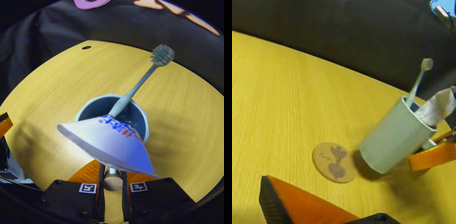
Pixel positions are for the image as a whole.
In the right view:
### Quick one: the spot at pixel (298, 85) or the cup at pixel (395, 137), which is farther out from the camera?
The spot at pixel (298, 85) lies farther out.

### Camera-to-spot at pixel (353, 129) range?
Approximately 448 mm.

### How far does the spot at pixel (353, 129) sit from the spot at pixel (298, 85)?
It's about 161 mm.

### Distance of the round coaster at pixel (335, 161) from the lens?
340 mm or so.

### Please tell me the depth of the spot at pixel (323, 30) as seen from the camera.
Approximately 638 mm.

